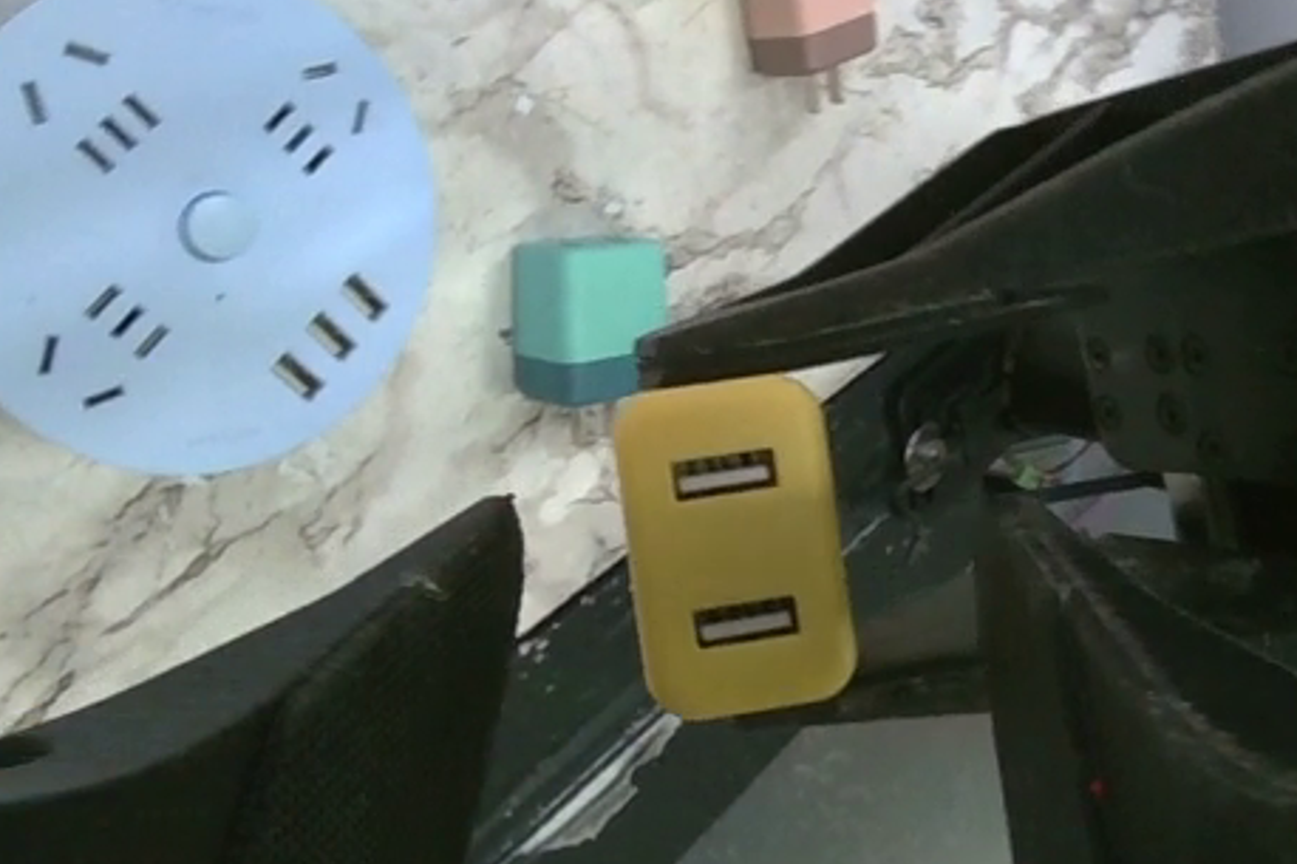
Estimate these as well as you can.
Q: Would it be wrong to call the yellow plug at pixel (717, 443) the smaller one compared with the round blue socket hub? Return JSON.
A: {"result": "no"}
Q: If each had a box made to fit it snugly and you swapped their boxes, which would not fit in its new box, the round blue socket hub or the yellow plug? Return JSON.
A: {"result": "the round blue socket hub"}
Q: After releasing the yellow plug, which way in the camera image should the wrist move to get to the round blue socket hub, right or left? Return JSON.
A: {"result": "left"}
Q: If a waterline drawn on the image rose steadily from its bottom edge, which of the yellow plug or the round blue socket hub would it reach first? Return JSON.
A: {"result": "the yellow plug"}
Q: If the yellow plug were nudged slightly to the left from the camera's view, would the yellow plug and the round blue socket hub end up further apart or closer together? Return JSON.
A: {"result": "closer together"}
